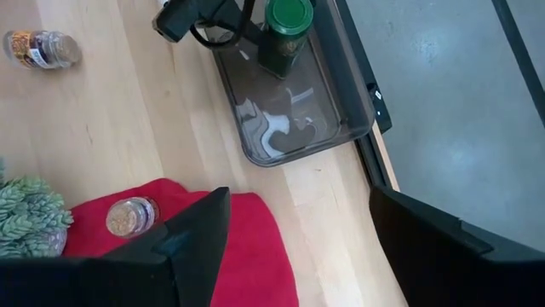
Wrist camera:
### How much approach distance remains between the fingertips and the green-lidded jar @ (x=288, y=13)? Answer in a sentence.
The forward distance from the fingertips along the gripper's pointing direction to the green-lidded jar @ (x=288, y=13) is 7.4in.

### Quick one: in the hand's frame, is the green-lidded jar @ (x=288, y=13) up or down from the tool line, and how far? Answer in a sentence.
The up/down move of the end effector in its own frame that lines it up with the green-lidded jar @ (x=288, y=13) is 3.5in up.

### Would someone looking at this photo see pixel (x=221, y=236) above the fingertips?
No.

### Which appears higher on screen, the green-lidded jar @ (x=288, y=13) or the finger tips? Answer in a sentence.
In the camera image, the green-lidded jar @ (x=288, y=13) appears higher than the finger tips.

